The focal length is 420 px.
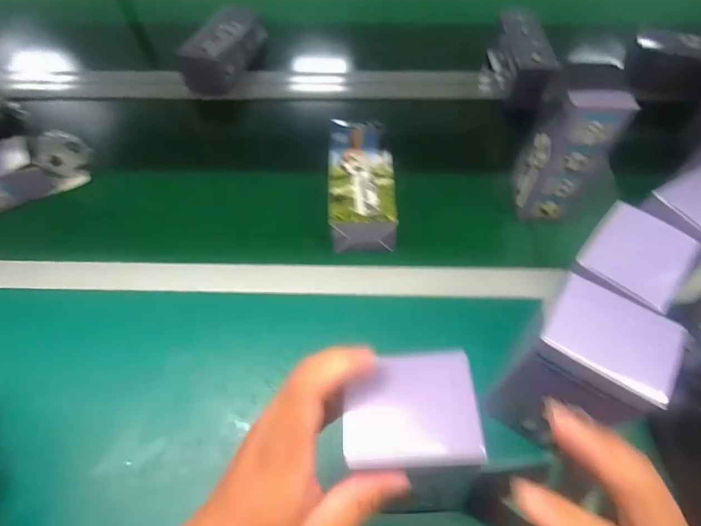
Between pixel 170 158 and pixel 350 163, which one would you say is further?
pixel 170 158

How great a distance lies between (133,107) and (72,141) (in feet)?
1.09

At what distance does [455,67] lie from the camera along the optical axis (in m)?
0.86

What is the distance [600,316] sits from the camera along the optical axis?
0.29 metres

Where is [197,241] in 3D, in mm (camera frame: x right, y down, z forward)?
(-348, -52, 955)

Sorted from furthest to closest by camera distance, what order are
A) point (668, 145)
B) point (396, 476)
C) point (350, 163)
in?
point (668, 145)
point (350, 163)
point (396, 476)

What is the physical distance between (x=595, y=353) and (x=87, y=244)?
861mm

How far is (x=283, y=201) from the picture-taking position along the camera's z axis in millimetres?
960

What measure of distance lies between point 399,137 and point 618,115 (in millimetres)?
542

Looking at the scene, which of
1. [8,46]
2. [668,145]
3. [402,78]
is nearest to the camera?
[668,145]

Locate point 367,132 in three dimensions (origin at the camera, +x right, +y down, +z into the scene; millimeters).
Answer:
(24, -188, 587)

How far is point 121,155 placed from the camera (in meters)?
0.92

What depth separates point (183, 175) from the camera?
903 mm

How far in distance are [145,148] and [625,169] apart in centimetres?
95.7

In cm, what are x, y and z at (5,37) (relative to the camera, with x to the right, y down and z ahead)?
(-152.9, -100.3, 183.3)

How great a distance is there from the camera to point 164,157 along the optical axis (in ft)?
3.07

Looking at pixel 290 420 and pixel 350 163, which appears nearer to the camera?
pixel 290 420

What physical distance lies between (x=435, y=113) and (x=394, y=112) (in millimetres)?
90

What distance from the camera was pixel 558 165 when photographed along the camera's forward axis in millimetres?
486

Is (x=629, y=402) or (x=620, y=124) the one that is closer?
(x=629, y=402)

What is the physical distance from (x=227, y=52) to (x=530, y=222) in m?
0.57

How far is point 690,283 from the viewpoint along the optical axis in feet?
1.40

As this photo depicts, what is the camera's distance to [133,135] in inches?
36.47
